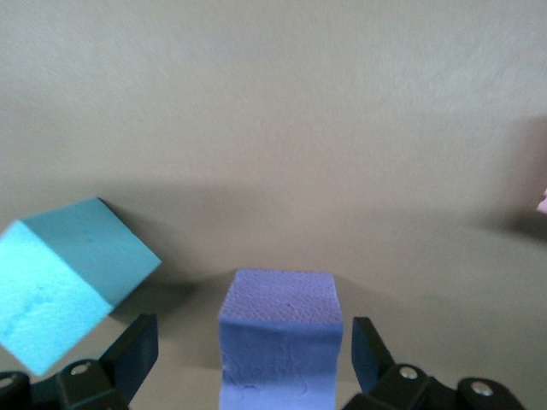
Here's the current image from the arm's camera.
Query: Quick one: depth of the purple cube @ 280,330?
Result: 14.9 cm
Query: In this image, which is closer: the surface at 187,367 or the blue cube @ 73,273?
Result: the blue cube @ 73,273
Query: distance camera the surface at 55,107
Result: 19.2 cm
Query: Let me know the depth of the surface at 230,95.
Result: 18.4 cm
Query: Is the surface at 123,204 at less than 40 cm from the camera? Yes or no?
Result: yes
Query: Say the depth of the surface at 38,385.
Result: 10.5 cm
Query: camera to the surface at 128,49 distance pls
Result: 18.3 cm
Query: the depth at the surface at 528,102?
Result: 17.4 cm
